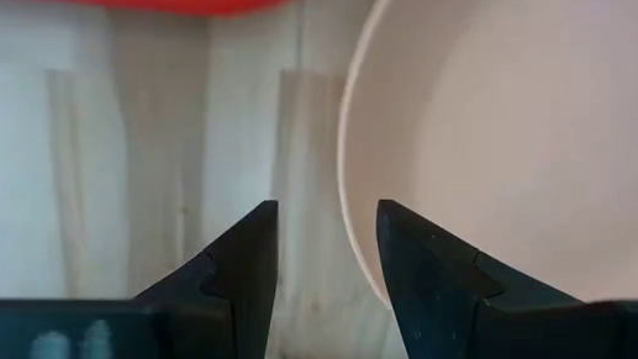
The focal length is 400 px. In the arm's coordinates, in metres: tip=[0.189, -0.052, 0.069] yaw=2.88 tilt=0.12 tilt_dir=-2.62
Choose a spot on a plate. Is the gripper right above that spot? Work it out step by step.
Plate: pixel (516, 110)
Where the gripper would land: (302, 143)
Gap right in the image: about 0.108 m
Gap up in the image: about 0.013 m
Image right, in the arm's axes = (cos(yaw), sin(yaw)) = (cos(2.88), sin(2.88)) = (-0.966, 0.259)
Image up, in the arm's axes = (-sin(yaw), cos(yaw)) = (-0.259, -0.966)
Move = gap right * image right + gap up * image up = 0.108 * (-0.966, 0.259) + 0.013 * (-0.259, -0.966) = (-0.108, 0.015) m
Target = tip + move = (0.189, -0.052) + (-0.108, 0.015) = (0.081, -0.037) m
Length of the move = sqrt((-0.108)^2 + 0.015^2) = 0.109 m
Lined up (within 0.02 m)? 0.109 >= 0.02, so no
